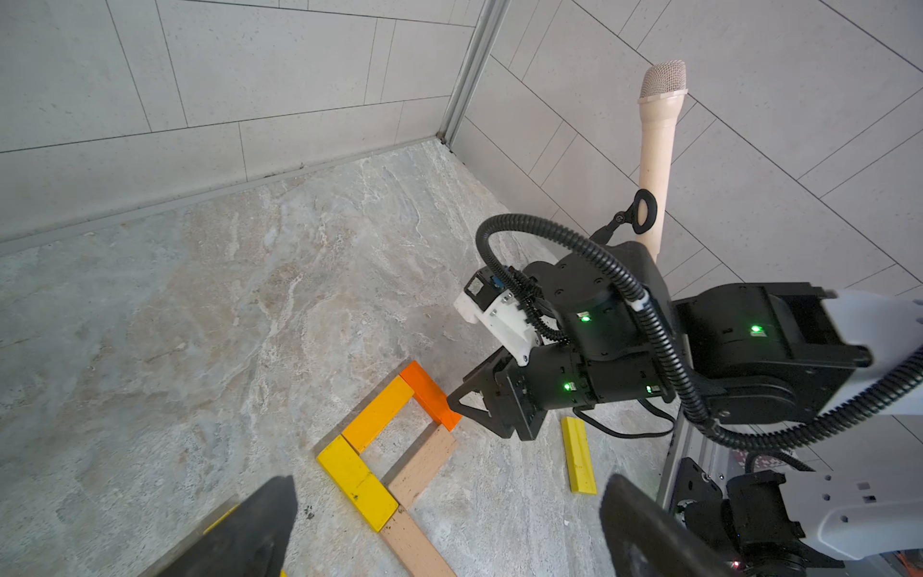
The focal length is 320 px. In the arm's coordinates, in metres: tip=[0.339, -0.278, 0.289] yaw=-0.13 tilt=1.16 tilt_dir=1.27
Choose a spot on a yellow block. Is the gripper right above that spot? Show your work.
Yellow block: pixel (341, 461)
Going straight down, the gripper lands at: (340, 541)
Error right in the picture ~ -0.013 m
Error up in the picture ~ 0.061 m
Picture right, in the arm's axes = (cos(yaw), sin(yaw)) = (cos(-0.13), sin(-0.13)) = (0.992, -0.130)
Picture up, in the arm's axes = (-sin(yaw), cos(yaw)) = (0.130, 0.992)
Move = error right * picture right + error up * picture up = -0.013 * (0.992, -0.130) + 0.061 * (0.130, 0.992) = (-0.005, 0.062) m
Goal = tip + move = (0.339, -0.278) + (-0.005, 0.062) = (0.334, -0.216) m
Distance to move = sqrt((-0.005)**2 + 0.062**2) = 0.062 m
Lined up (within 0.02 m)? 0.062 >= 0.02, so no
